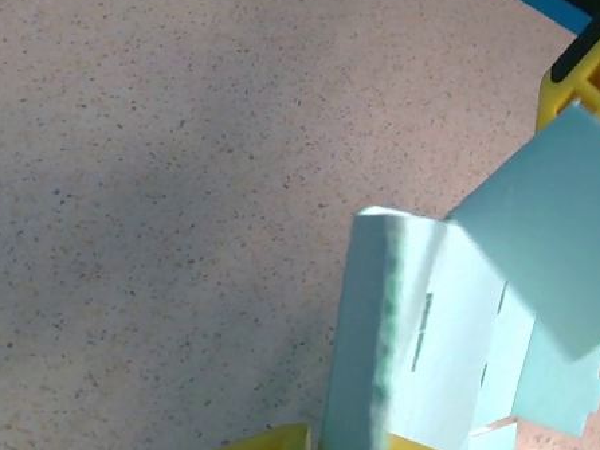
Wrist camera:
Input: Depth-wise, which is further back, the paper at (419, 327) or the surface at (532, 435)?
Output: Looks like the surface at (532, 435).
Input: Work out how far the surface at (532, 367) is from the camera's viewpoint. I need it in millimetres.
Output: Roughly 242 mm from the viewpoint.
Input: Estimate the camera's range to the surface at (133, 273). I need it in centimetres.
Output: That's 35.6 cm.
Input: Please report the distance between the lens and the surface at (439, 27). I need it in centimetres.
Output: Maybe 55.3 cm.
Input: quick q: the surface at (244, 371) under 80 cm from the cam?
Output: yes
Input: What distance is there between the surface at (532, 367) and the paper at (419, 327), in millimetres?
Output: It comes to 151 mm.
